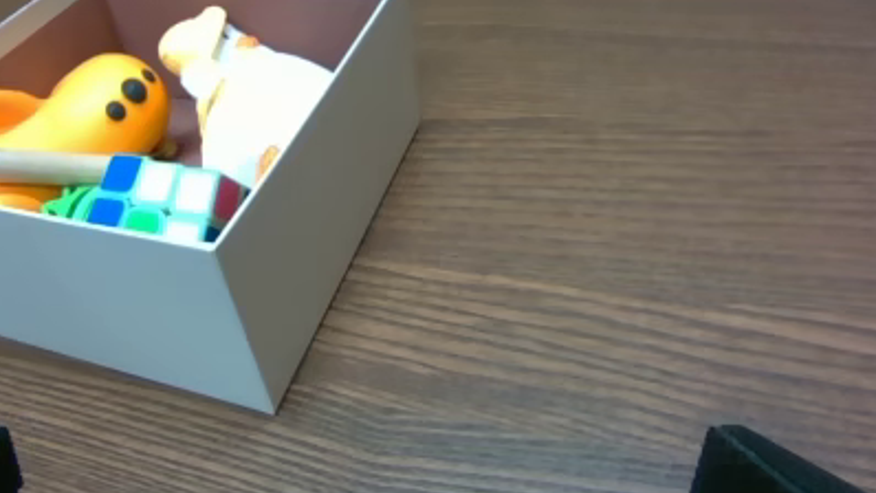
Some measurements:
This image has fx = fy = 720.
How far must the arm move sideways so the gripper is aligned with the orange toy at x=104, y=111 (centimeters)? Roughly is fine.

12 centimeters left or so.

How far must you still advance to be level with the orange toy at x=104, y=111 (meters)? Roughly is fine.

0.26 meters.

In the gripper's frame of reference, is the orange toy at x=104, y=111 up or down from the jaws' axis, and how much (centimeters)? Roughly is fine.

Move the gripper 3 centimeters down.

